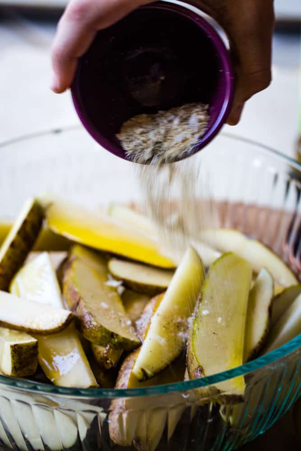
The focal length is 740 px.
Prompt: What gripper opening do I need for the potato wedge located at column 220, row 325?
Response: 31 millimeters.

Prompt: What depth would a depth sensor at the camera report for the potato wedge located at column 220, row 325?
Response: 439 millimeters.

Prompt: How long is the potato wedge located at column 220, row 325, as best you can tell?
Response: 85 millimeters.

